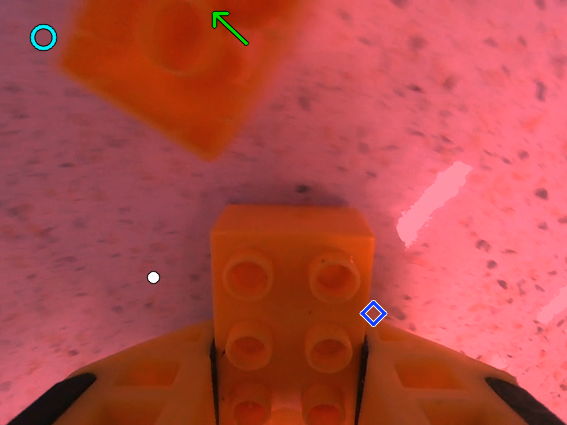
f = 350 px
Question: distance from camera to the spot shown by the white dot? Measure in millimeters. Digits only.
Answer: 94

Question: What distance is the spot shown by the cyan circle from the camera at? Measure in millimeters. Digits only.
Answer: 78

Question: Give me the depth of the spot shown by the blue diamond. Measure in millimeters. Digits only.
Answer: 94

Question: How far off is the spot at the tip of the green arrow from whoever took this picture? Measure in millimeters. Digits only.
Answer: 57

